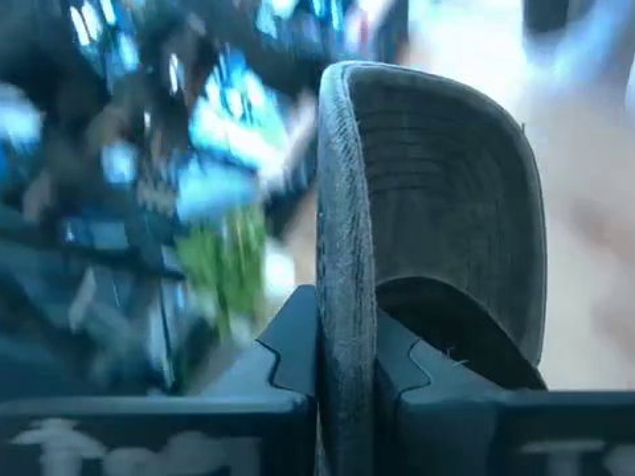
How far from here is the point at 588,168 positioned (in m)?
0.36

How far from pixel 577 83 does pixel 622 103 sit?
0.152ft

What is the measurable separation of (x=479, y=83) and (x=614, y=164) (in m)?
0.18

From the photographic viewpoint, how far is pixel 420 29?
1.893 feet

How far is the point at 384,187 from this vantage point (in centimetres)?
15.6

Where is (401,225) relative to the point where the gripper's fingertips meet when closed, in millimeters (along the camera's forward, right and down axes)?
(54, 27, -23)

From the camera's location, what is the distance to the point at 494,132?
16.2 centimetres

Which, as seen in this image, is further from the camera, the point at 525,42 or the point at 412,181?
the point at 525,42

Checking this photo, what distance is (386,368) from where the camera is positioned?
0.222ft

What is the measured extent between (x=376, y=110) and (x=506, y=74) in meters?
0.37

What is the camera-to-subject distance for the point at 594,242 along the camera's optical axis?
1.111ft

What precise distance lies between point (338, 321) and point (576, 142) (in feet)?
1.25

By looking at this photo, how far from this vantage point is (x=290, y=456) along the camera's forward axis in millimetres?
36

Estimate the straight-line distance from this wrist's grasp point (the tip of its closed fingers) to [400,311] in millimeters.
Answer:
55

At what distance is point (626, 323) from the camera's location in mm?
307

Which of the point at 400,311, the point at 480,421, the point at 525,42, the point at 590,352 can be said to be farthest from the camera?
the point at 525,42

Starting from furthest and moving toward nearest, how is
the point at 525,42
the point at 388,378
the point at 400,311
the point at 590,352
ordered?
the point at 525,42 > the point at 590,352 > the point at 400,311 > the point at 388,378

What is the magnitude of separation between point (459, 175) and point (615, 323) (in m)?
0.23

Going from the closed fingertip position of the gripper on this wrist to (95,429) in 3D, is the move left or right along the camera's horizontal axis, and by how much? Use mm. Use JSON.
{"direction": "left", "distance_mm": 22}

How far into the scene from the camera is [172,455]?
35 mm

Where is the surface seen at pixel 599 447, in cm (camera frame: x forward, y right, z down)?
(3.7, 2.4, 1.8)

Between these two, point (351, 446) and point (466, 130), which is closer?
point (351, 446)

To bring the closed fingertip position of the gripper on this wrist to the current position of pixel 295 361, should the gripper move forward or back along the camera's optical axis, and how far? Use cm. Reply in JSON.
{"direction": "back", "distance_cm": 4.2}

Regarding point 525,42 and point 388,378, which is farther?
point 525,42

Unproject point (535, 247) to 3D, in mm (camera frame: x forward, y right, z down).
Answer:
(167, 82, 4)

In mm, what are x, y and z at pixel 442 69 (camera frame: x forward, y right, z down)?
(522, 148, -201)

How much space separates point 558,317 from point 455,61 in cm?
31.7
